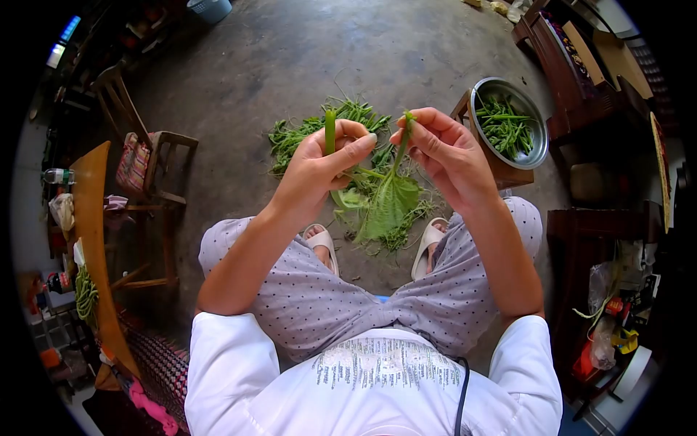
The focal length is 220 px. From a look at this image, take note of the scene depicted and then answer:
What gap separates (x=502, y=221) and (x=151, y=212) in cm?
148.5

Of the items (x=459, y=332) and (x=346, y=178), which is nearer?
(x=346, y=178)

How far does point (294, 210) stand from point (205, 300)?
196 mm

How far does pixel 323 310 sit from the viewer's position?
41.1cm

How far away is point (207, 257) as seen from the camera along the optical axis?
304mm

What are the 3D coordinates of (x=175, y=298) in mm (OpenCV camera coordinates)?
(-948, 429, 871)

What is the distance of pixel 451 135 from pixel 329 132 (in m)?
0.122

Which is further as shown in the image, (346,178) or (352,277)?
(352,277)

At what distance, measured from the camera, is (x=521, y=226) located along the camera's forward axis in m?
0.270

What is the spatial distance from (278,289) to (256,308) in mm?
53

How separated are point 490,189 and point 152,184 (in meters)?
1.061

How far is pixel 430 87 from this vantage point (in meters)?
0.785

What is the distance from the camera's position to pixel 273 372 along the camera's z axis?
22.7cm

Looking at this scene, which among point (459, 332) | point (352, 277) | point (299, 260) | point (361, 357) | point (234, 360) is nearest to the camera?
point (234, 360)

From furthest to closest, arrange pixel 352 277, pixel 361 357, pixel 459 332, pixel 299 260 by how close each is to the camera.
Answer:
pixel 352 277, pixel 299 260, pixel 459 332, pixel 361 357

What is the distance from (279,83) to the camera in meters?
0.823

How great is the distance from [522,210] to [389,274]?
1.929ft

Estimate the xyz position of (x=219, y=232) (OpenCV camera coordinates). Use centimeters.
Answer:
(-21.5, 2.3, 31.8)

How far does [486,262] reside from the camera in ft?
0.808

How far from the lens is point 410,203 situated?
0.210 meters

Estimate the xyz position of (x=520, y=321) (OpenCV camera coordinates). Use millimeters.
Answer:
(245, 149, 229)

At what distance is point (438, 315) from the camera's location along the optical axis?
0.384 meters

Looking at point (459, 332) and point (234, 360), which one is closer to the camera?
point (234, 360)
